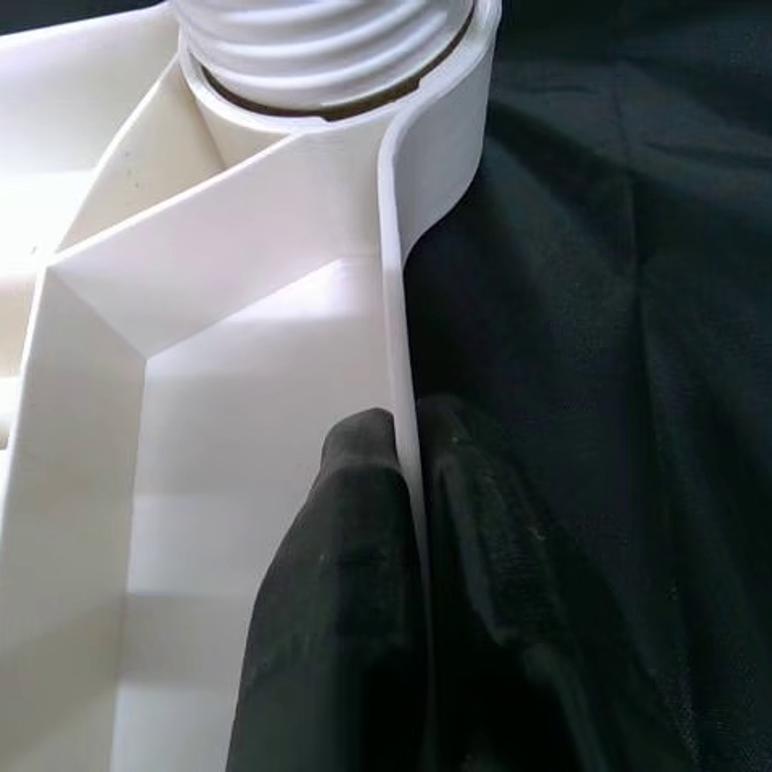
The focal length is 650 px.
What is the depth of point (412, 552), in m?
0.06
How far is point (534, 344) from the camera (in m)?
0.12
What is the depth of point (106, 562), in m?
0.12
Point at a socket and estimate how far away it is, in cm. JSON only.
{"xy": [327, 63], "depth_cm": 9.9}
